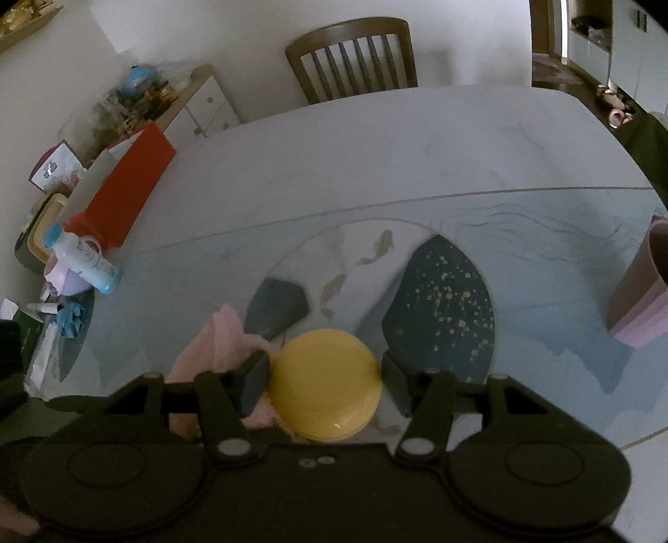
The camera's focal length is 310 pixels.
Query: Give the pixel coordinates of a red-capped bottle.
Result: No red-capped bottle in view, so I can't say.
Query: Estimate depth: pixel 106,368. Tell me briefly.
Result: Along the camera's viewing axis, pixel 106,368 is 35.3 centimetres out.
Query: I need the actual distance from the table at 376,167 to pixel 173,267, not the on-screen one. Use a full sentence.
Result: Measured point to point, the table at 376,167 and pixel 173,267 are 31.1 centimetres apart.
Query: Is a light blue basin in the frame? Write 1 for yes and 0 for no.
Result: 0
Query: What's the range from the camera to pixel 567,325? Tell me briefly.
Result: The distance from the camera to pixel 567,325 is 21.0 centimetres.
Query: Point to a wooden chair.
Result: 355,59
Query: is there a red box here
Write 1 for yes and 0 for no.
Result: 1
